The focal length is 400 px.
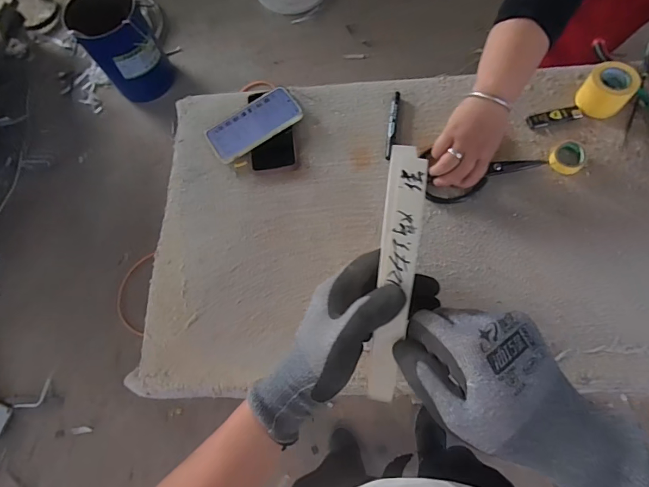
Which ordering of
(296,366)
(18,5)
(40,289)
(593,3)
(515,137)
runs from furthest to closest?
(18,5)
(40,289)
(593,3)
(515,137)
(296,366)

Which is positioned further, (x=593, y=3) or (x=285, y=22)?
(x=285, y=22)

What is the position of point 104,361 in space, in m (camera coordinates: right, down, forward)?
(-0.819, 0.440, 1.490)

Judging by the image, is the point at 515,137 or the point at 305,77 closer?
the point at 515,137

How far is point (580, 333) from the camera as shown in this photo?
0.524 meters

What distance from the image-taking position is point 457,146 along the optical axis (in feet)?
1.821

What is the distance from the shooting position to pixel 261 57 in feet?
6.267

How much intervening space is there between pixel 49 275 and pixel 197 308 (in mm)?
1344

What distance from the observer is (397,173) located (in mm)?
326

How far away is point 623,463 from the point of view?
0.247 metres

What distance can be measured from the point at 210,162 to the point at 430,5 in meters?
1.464

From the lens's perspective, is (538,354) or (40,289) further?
(40,289)

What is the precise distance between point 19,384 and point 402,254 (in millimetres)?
1732

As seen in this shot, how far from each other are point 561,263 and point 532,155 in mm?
175

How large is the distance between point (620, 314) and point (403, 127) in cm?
40.7

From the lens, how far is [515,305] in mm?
542

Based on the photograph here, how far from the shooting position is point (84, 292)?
154.8cm

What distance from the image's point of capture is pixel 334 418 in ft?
4.476

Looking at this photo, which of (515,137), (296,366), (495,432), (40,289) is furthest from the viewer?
(40,289)

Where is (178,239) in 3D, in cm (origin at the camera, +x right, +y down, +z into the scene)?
(-23.3, -0.6, 63.5)

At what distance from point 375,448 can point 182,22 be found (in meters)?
2.113

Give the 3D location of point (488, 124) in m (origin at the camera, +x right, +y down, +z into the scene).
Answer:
(0.224, -0.163, 0.546)

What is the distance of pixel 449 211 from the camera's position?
600mm
